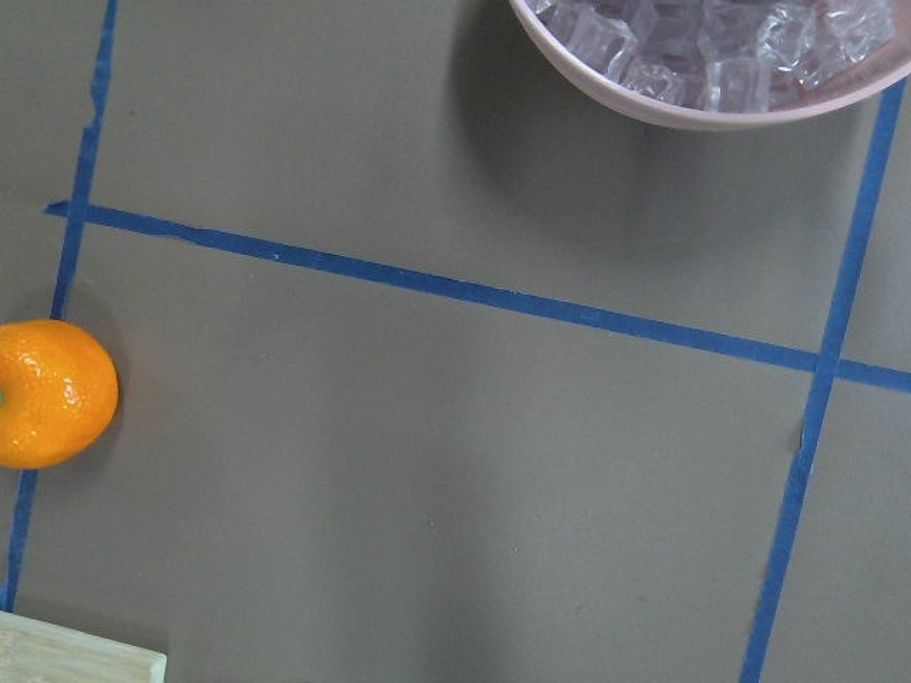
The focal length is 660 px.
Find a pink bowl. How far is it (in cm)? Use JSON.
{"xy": [887, 67], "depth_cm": 24.8}
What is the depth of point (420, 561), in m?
0.351
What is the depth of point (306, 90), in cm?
34.3
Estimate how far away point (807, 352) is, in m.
0.332
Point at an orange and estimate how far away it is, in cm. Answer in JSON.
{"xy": [59, 376], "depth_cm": 31.2}
